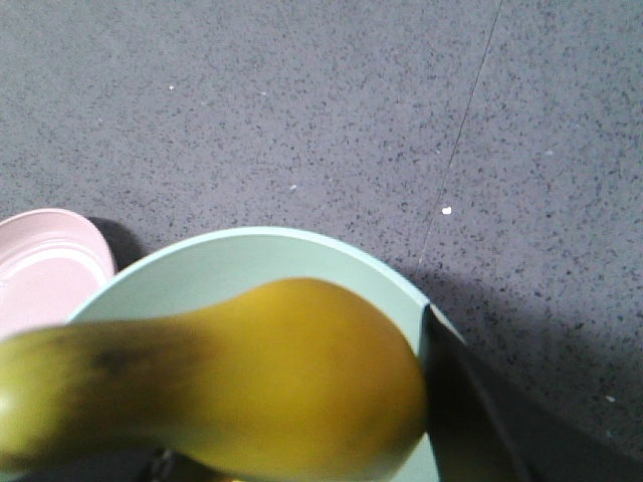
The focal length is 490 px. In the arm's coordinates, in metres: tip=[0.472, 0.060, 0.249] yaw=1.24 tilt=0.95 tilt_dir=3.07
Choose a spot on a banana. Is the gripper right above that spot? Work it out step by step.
Banana: pixel (288, 381)
Where the gripper would land: (331, 365)
Offset right in the image ≈ 0.008 m, ignoring height (the point only appears left of the landing spot because of the viewpoint)
Offset up in the image ≈ -0.015 m
Image right, in the arm's axes = (cos(yaw), sin(yaw)) = (cos(1.24), sin(1.24)) = (0.325, 0.946)
Image up, in the arm's axes = (-sin(yaw), cos(yaw)) = (-0.946, 0.325)
Move = offset right · image right + offset up · image up = 0.008 · (0.325, 0.946) + (-0.015) · (-0.946, 0.325) = (0.017, 0.003) m
Target = tip + move = (0.472, 0.060) + (0.017, 0.003) = (0.489, 0.063) m
Distance to move = √(0.017² + 0.003²) = 0.017 m
Lined up (within 0.02 m)? 0.017 < 0.02, so yes
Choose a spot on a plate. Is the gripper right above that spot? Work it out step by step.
Plate: pixel (56, 258)
Where the gripper would land: (331, 365)
Offset right in the image ≈ -0.252 m
Offset up in the image ≈ 0.140 m
Image right, in the arm's axes = (cos(yaw), sin(yaw)) = (cos(1.24), sin(1.24)) = (0.325, 0.946)
Image up, in the arm's axes = (-sin(yaw), cos(yaw)) = (-0.946, 0.325)
Move = offset right · image right + offset up · image up = -0.252 · (0.325, 0.946) + 0.140 · (-0.946, 0.325) = (-0.214, -0.193) m
Target = tip + move = (0.472, 0.060) + (-0.214, -0.193) = (0.258, -0.133) m
Distance to move = √((-0.214)² + (-0.193)²) = 0.288 m
Lined up (within 0.02 m)? 0.288 ≥ 0.02, so no
